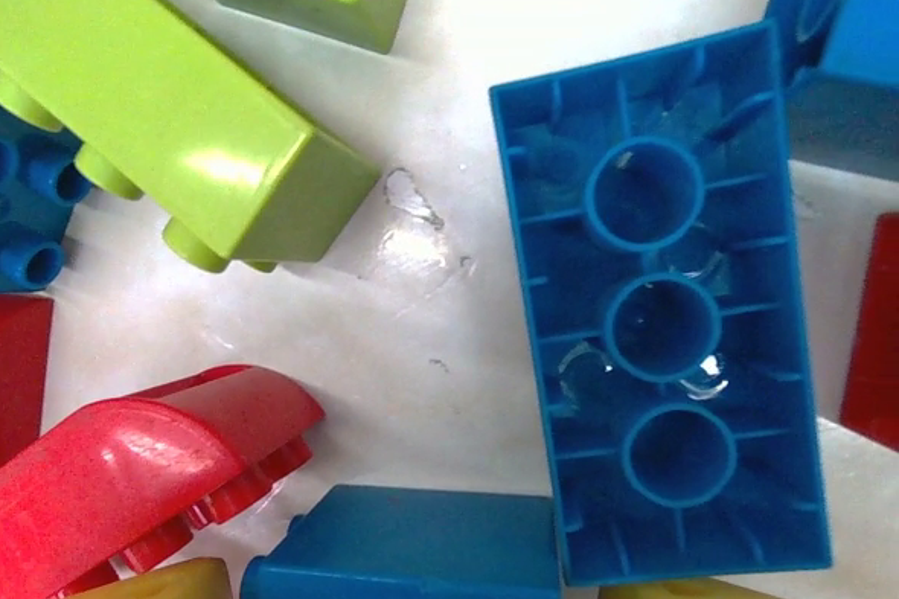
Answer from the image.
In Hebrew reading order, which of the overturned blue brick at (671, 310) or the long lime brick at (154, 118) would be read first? the overturned blue brick
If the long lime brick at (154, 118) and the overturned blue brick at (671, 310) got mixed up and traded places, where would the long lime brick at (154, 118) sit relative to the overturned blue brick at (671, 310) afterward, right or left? right
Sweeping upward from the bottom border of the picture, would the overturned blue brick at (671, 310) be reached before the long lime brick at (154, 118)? yes
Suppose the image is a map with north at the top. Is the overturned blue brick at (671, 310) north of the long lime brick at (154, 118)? no
